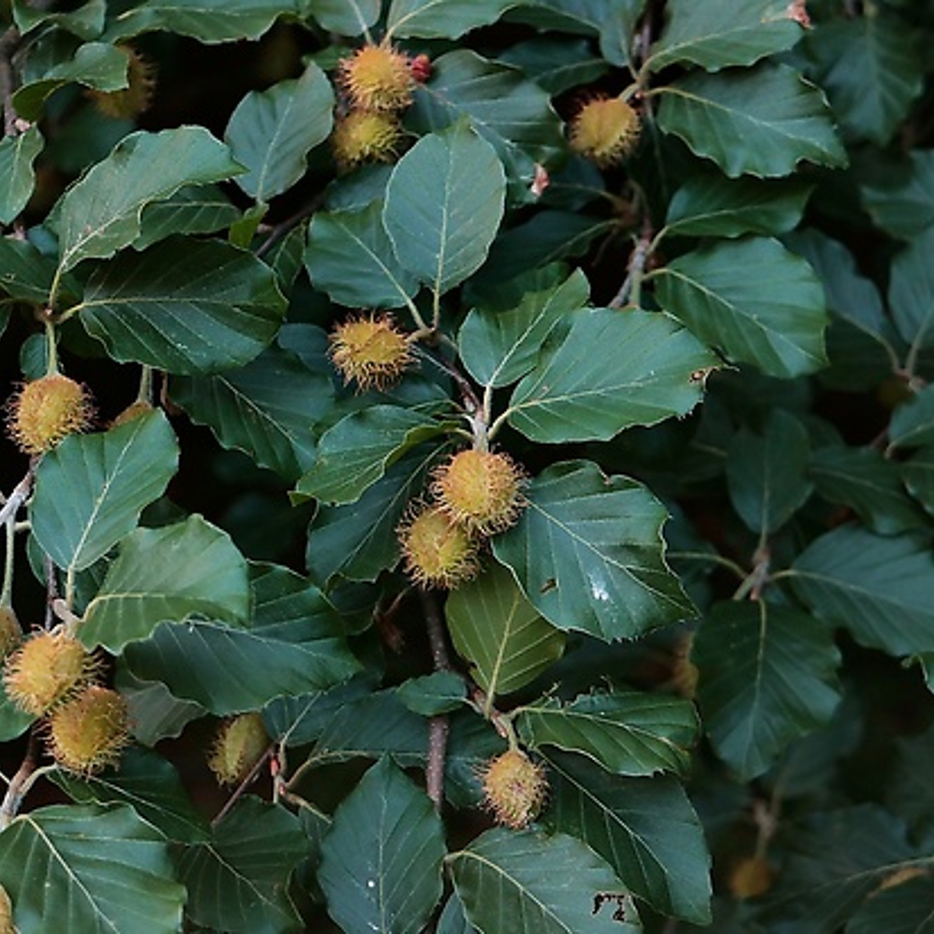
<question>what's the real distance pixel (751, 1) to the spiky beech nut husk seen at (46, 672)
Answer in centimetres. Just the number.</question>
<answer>31.6</answer>
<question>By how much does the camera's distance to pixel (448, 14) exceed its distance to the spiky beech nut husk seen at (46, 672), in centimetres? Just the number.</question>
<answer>11.7</answer>
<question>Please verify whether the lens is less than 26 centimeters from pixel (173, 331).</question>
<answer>No</answer>
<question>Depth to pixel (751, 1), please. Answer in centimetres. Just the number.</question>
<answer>72.0</answer>
